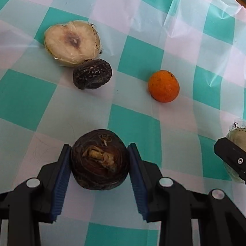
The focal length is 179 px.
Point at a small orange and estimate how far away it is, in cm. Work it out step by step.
Position in the image: (163, 86)
Edges: (151, 75), (175, 98)
Size in the image = √((175 - 151)² + (98 - 75)²) = 33 px
True size ≈ 3.8 cm
Depth = focal length · true size / size in the image = 179 · 3.8 / 33 = 20.6 cm
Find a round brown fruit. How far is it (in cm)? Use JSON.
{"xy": [99, 161], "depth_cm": 10.3}
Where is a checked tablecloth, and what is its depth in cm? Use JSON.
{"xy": [9, 100], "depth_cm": 14.7}
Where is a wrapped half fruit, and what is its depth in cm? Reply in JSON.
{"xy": [72, 43], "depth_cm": 18.5}
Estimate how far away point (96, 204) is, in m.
0.115
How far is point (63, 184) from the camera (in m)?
0.089
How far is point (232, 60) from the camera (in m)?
0.232
